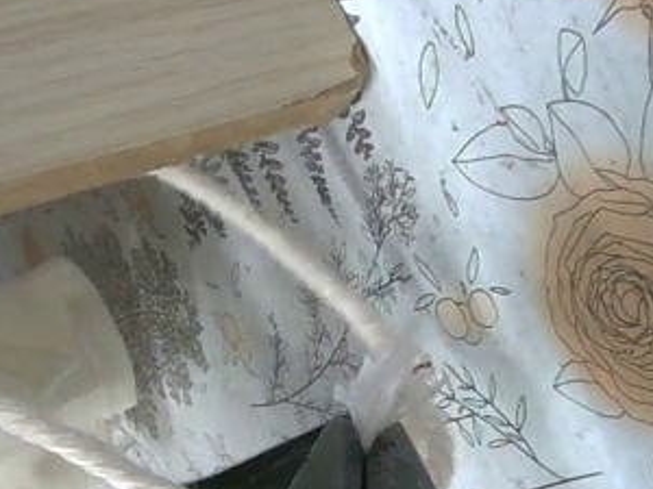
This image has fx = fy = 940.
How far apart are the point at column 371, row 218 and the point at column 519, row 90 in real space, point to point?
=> 5.6 cm.
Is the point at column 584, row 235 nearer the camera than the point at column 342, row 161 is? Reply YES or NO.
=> YES.
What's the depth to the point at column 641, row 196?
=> 14.5 cm.
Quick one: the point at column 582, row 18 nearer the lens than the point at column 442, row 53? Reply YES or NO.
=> YES.
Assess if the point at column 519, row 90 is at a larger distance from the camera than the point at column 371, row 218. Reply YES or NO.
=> NO.
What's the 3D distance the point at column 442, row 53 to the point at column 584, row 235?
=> 4.3 cm.
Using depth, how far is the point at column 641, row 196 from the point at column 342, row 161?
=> 7.9 cm.
